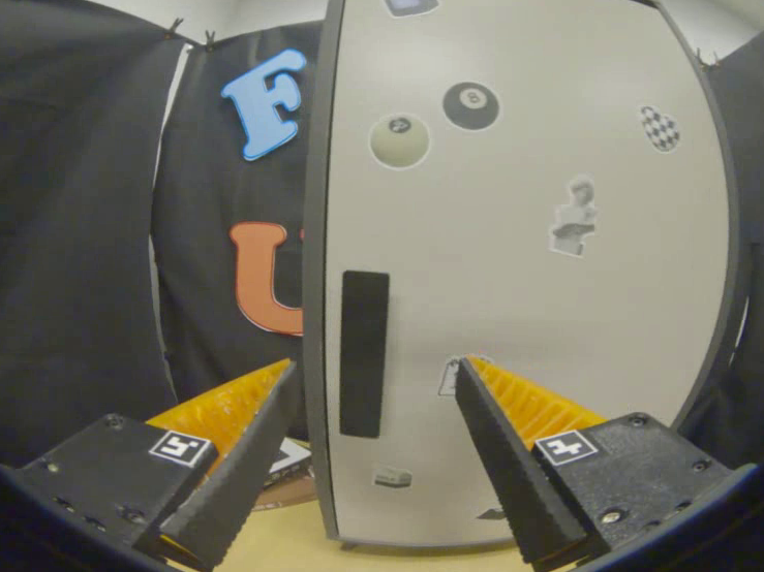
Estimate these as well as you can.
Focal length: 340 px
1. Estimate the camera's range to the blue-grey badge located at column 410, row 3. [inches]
9.7 in
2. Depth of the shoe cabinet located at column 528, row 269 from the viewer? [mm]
223 mm
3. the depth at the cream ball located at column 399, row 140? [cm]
24.1 cm
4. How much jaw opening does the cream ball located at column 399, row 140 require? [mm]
45 mm
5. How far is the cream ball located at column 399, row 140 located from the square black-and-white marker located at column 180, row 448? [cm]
24.4 cm
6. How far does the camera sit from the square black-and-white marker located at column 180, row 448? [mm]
62 mm
